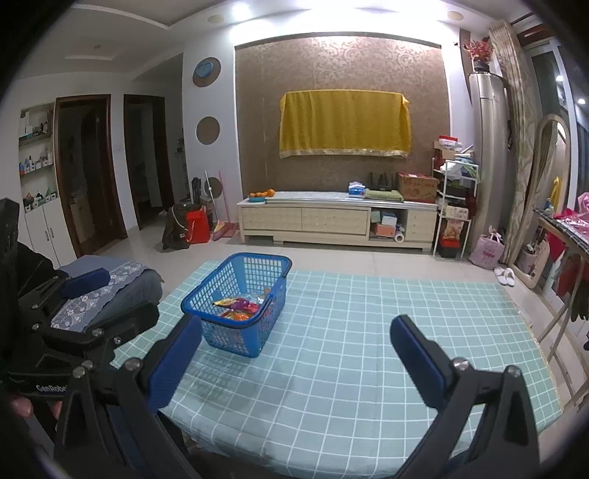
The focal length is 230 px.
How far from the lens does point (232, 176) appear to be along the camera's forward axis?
2.158m

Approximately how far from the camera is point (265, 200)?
6.170ft

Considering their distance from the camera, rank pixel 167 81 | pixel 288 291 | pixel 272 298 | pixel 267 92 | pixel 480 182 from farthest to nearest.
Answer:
pixel 167 81 → pixel 267 92 → pixel 480 182 → pixel 288 291 → pixel 272 298

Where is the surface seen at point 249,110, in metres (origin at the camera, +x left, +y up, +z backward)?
(0.447, 1.359, -1.862)

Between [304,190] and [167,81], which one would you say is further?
[167,81]

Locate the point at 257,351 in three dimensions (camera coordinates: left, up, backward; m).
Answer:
(0.079, -0.211, -0.432)

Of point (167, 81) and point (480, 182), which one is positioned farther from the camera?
point (167, 81)

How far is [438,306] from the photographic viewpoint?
1.765 feet

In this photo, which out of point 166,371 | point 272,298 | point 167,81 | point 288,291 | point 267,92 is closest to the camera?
point 166,371

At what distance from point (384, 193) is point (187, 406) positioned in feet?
5.945

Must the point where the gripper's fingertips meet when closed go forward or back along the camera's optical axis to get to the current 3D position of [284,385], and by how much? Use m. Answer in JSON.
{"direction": "forward", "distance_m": 0.244}

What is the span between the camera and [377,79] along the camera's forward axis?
148.9 cm

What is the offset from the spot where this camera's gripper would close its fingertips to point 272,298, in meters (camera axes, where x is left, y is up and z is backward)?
(0.047, -0.058, -0.305)

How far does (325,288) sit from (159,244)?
2170mm

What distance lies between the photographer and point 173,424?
28.0 cm

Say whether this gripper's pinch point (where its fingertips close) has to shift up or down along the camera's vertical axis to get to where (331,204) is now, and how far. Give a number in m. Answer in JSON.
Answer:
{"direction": "up", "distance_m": 0.399}

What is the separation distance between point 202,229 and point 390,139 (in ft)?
6.381

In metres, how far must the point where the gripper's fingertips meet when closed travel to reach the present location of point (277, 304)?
0.397

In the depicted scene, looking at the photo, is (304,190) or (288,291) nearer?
(288,291)

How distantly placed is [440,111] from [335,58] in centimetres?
107.6

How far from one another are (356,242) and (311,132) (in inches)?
40.78

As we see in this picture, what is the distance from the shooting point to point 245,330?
382mm

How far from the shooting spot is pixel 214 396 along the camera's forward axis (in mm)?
341

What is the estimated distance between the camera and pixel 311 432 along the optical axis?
0.921 feet

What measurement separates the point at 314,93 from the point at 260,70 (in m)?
0.620

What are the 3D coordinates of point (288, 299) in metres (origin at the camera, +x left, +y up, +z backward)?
(0.021, -0.137, -0.624)

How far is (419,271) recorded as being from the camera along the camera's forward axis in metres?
1.496
